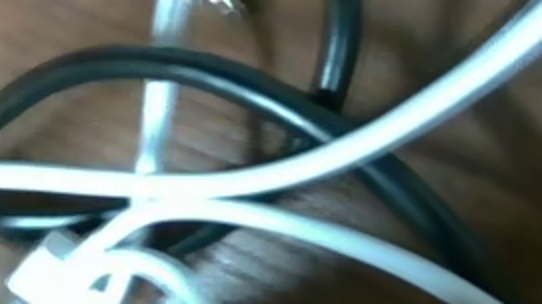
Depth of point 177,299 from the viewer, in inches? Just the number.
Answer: 4.0
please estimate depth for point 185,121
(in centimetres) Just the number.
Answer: 10.9
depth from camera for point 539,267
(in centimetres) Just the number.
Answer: 9.4
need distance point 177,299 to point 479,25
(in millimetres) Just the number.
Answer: 62
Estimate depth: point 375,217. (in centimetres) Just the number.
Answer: 9.9
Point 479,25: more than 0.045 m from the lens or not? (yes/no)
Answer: yes
